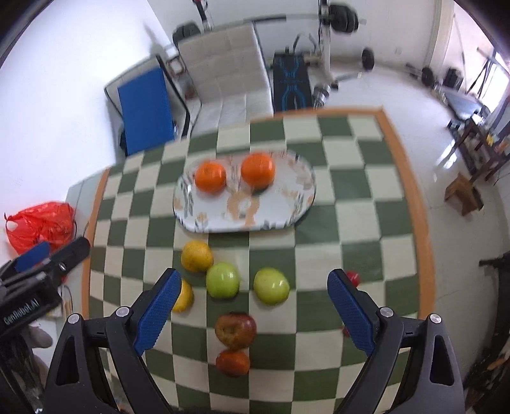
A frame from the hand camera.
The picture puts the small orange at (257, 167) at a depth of 13.1 inches.
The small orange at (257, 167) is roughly 2.4 inches across.
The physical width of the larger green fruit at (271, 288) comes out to 2.0 inches.
